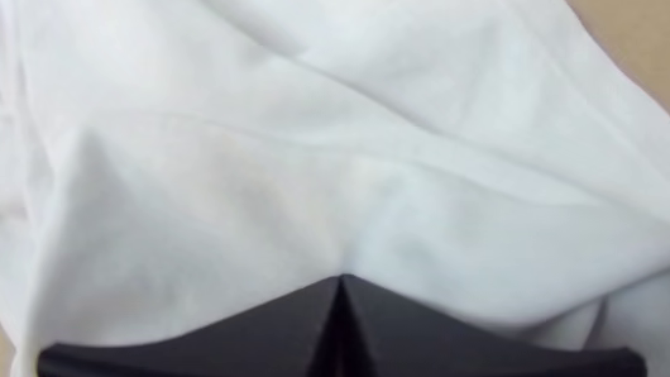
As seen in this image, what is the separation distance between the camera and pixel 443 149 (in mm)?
117

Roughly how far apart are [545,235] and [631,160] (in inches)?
1.50

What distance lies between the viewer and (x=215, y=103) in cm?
13.2

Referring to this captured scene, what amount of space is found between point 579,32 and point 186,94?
0.131 metres

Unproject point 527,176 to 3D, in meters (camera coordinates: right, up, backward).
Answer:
(0.054, 0.003, -0.113)

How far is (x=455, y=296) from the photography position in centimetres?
10.8

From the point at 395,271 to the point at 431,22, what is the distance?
7.3 cm

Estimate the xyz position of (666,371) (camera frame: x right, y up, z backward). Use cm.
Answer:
(10.2, -5.8, -9.6)

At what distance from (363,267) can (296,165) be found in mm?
35

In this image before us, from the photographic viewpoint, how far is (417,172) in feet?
0.381

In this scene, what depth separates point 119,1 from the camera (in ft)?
0.478

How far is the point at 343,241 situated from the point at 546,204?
58 millimetres

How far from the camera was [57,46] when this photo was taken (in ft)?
0.484

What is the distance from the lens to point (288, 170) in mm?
124

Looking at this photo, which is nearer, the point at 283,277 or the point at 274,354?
the point at 274,354

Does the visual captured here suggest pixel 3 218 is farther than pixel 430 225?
Yes

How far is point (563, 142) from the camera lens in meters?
0.114

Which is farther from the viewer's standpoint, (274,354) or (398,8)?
(398,8)

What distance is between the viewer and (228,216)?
0.412 ft

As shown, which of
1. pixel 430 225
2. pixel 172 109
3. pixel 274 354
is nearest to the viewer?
pixel 274 354

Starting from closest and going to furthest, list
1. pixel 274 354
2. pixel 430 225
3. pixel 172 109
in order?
pixel 274 354
pixel 430 225
pixel 172 109

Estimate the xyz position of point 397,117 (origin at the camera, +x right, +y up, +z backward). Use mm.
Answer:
(17, 20, -120)

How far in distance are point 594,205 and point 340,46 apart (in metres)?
0.089
